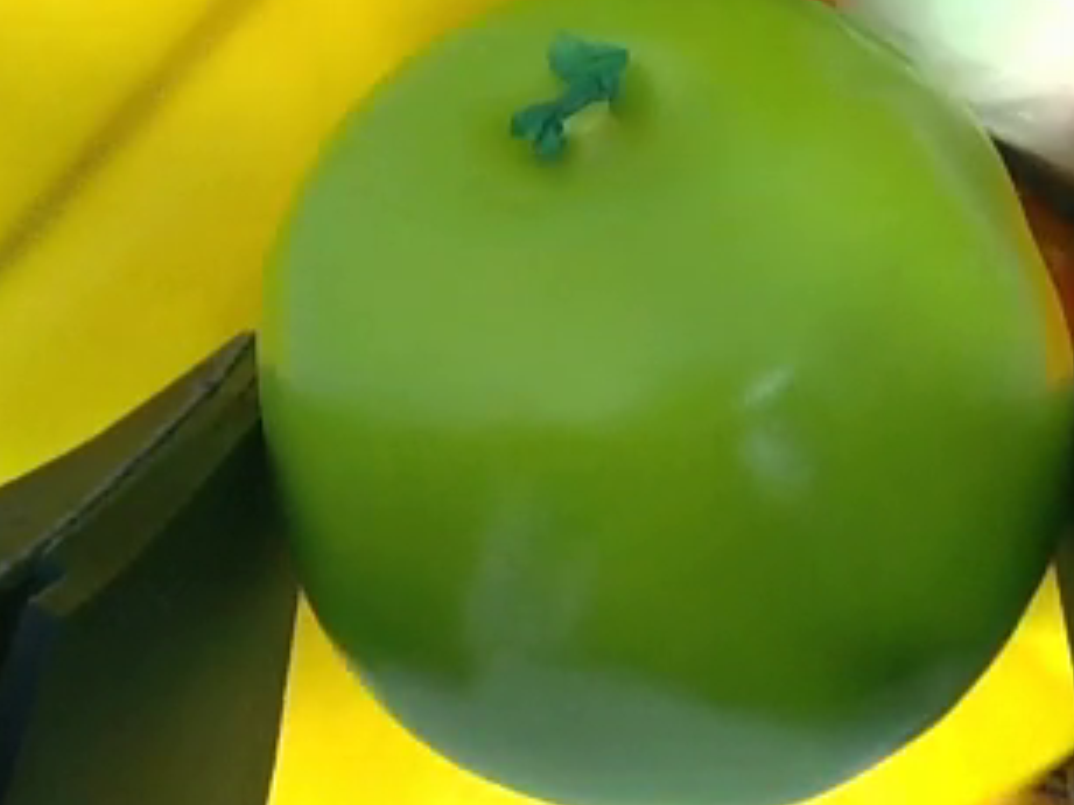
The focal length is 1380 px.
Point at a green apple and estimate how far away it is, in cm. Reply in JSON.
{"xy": [676, 407], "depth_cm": 10.6}
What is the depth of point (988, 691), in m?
0.208
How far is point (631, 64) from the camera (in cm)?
11.8
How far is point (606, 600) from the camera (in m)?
0.109
